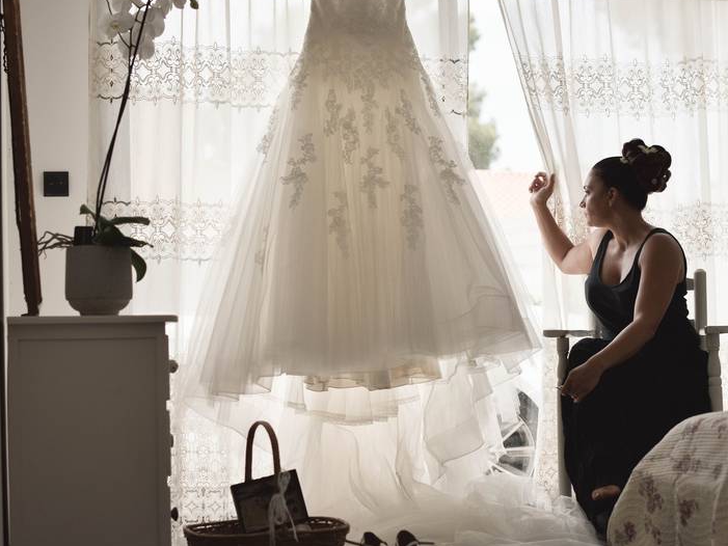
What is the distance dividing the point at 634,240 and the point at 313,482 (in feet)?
4.28

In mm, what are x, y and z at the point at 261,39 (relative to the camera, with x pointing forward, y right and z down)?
(3547, -368, -833)

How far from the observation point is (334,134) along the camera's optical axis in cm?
301

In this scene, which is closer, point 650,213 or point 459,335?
point 459,335

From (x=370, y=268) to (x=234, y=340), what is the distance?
1.47 ft

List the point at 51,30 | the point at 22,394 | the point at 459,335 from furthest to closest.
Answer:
the point at 51,30, the point at 459,335, the point at 22,394

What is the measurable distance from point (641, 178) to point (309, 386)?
1375 millimetres

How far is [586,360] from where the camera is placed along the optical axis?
3126mm

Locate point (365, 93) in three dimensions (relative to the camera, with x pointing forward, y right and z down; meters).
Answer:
(3.05, 0.00, -0.55)

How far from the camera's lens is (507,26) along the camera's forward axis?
3776 millimetres

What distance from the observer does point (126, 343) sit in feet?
7.64

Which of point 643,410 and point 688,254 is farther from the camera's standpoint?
point 688,254

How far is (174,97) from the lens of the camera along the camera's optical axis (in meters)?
3.46

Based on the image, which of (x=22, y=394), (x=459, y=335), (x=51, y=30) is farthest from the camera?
(x=51, y=30)

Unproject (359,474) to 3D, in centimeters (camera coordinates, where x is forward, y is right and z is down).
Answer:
(323, -1, 66)

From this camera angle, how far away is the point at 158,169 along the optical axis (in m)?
3.44

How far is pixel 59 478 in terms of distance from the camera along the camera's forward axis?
2262 mm

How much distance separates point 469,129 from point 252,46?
1.13 metres

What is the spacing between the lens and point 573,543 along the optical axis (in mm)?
2641

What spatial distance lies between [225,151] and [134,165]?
0.32 m

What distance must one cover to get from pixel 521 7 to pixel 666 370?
1545 millimetres

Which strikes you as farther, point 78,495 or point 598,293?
point 598,293

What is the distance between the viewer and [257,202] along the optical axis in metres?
2.98
